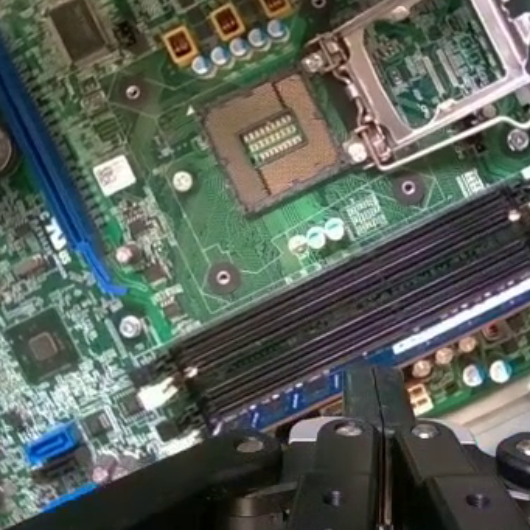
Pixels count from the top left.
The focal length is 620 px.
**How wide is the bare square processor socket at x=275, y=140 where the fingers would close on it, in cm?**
Maybe 4.0 cm.

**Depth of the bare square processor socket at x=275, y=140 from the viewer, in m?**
It's 0.222 m away.

